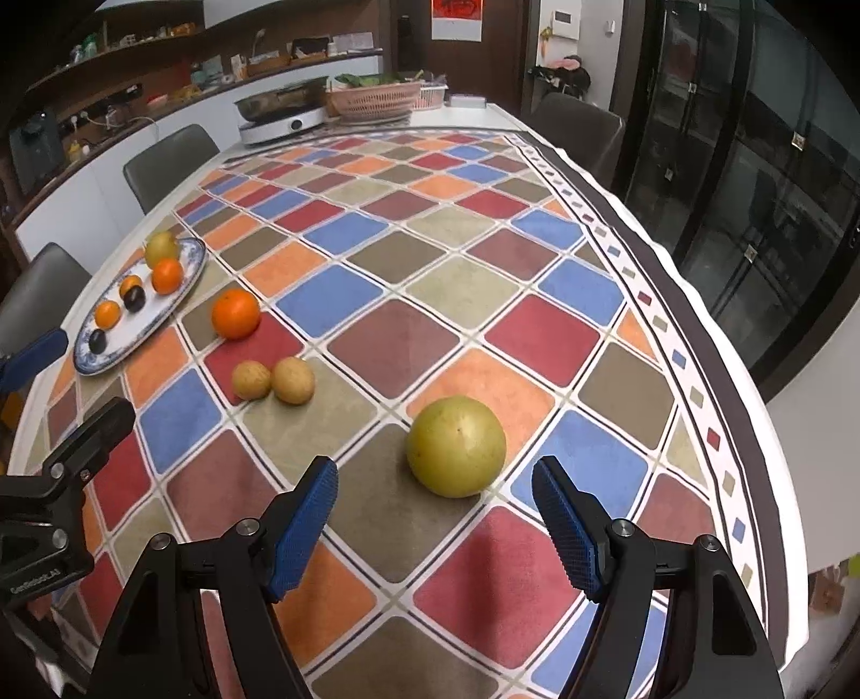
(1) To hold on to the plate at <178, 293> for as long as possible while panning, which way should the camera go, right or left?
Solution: Left.
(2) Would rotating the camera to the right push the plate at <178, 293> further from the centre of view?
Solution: Yes.
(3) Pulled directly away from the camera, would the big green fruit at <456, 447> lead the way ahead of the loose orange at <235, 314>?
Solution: No.
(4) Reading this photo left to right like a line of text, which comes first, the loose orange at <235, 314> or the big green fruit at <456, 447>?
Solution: The loose orange.
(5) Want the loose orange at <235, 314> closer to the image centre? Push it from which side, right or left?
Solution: Left.
